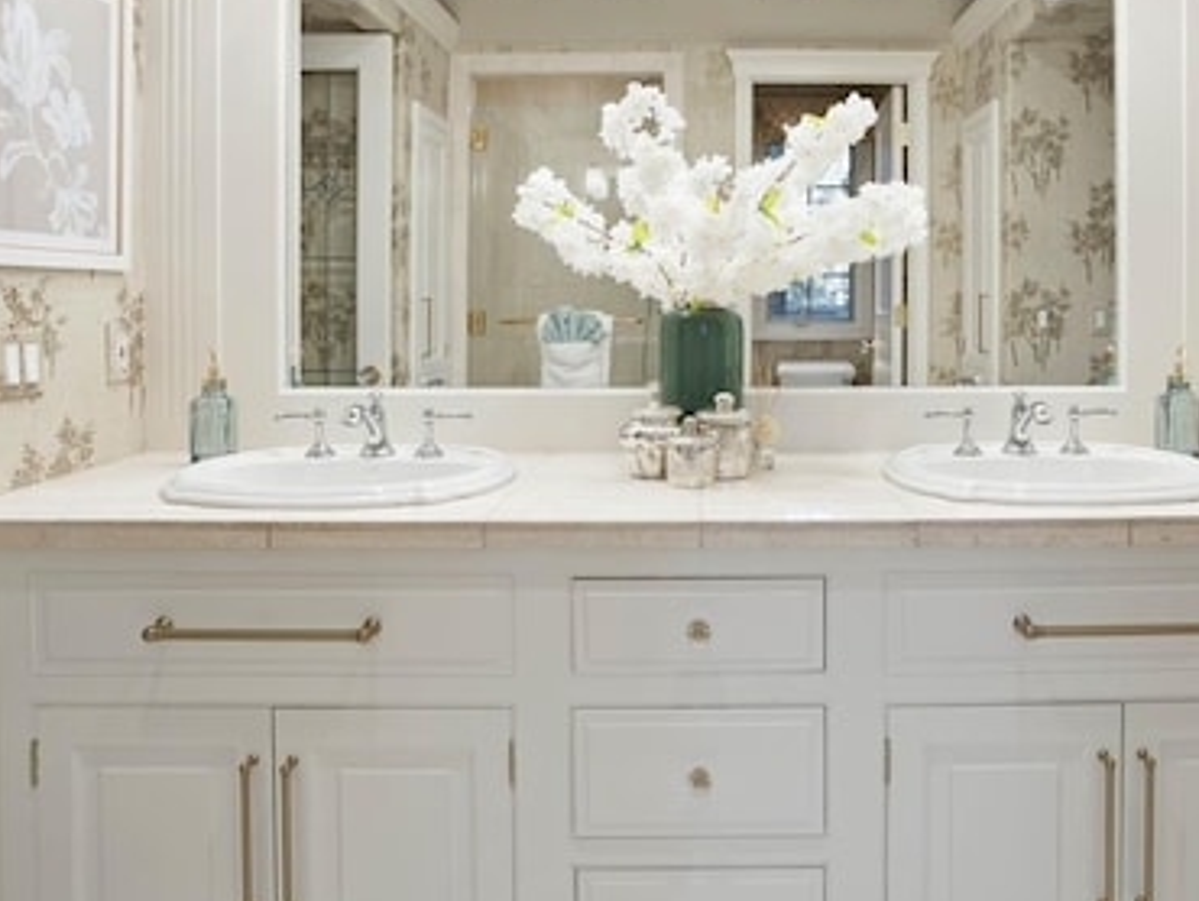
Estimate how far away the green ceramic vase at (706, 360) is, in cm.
217.4
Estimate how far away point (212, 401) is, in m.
2.14
